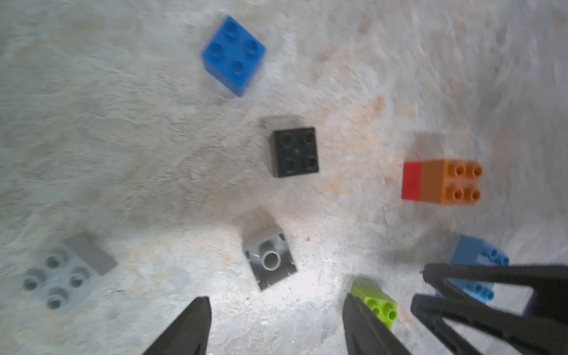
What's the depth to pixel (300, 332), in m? 0.167m
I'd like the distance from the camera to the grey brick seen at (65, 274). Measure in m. 0.115m
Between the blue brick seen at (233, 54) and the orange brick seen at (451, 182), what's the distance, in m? 0.172m
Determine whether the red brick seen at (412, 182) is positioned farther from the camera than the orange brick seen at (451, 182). yes
